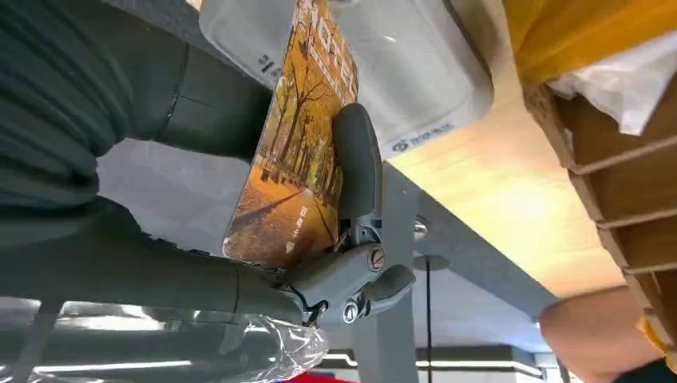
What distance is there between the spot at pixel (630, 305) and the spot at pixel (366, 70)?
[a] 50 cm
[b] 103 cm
[a] 50 cm

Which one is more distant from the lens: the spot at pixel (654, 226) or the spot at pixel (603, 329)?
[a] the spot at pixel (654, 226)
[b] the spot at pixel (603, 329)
[b] the spot at pixel (603, 329)

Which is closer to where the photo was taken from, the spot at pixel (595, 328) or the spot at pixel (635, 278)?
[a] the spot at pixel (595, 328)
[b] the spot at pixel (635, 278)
[b] the spot at pixel (635, 278)

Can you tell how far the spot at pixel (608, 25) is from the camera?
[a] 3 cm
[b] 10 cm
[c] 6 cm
[b] 10 cm

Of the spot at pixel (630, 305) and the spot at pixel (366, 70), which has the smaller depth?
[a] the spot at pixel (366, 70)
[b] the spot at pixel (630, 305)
[a] the spot at pixel (366, 70)

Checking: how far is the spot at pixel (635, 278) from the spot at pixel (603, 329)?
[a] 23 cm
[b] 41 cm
[b] 41 cm

